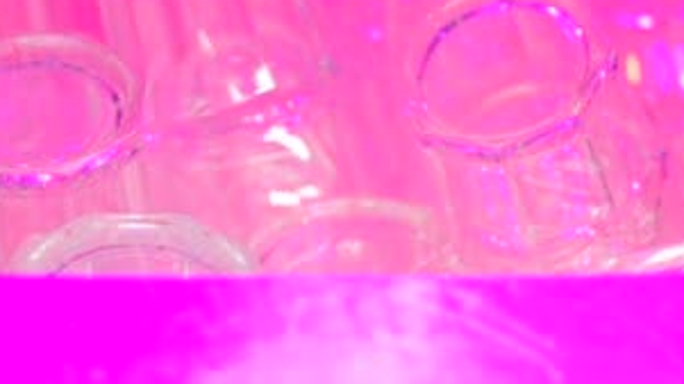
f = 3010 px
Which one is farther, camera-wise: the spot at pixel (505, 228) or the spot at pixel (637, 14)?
spot at pixel (637, 14)
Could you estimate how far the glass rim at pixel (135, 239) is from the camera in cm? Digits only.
73.7
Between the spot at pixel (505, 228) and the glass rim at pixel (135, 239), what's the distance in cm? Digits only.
11.6
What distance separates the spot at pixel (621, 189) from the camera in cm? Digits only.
81.2
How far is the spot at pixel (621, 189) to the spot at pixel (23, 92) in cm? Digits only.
16.3
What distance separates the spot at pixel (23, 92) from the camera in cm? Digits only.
79.7
